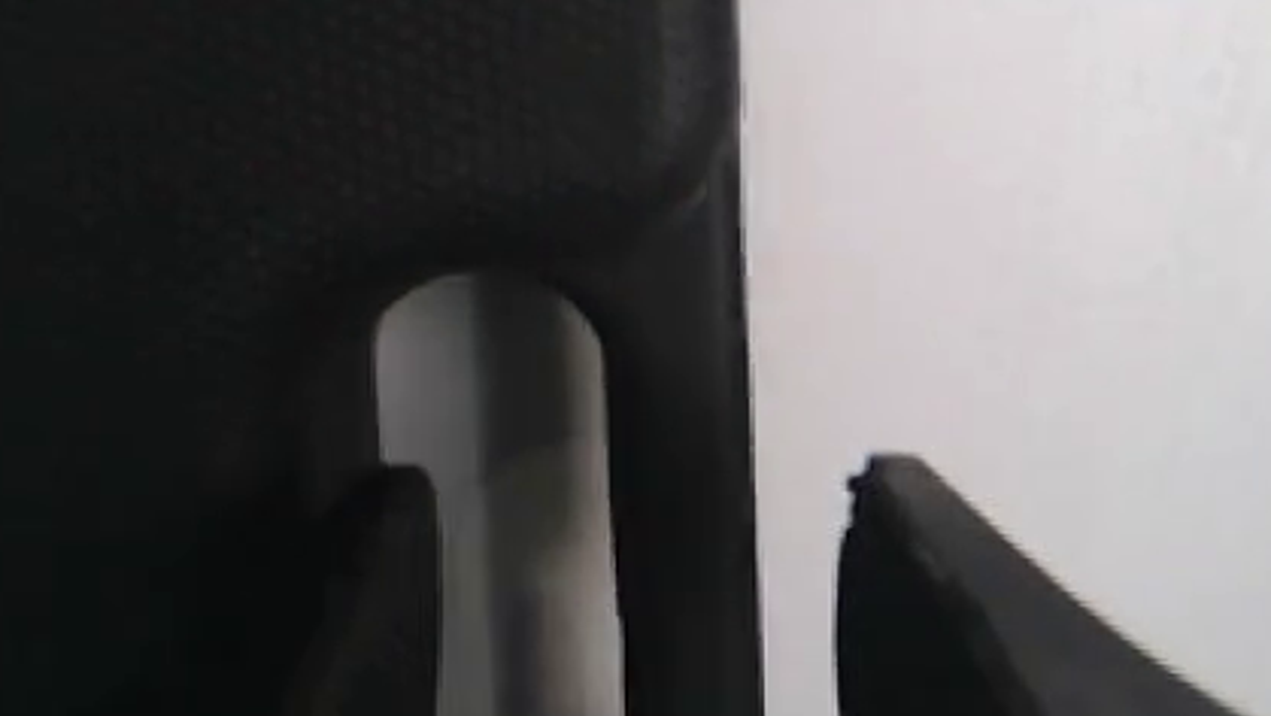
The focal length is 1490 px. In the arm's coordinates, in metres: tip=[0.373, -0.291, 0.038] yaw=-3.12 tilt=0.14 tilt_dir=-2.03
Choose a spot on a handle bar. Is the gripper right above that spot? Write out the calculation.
Handle bar: pixel (699, 635)
Where the gripper would land: (642, 592)
Offset right in the picture ≈ 0.004 m
Offset up in the picture ≈ -0.004 m
Picture right, in the arm's axes = (cos(yaw), sin(yaw)) = (cos(-3.12), sin(-3.12)) = (-1.000, -0.022)
Picture up, in the arm's axes = (-sin(yaw), cos(yaw)) = (0.022, -1.000)
Move = offset right · picture right + offset up · picture up = 0.004 · (-1.000, -0.022) + (-0.004) · (0.022, -1.000) = (-0.004, 0.004) m
New position = tip + move = (0.373, -0.291) + (-0.004, 0.004) = (0.369, -0.287) m
Distance to move = √((-0.004)² + 0.004²) = 0.006 m
Lined up (within 0.02 m)? 0.006 < 0.02, so yes
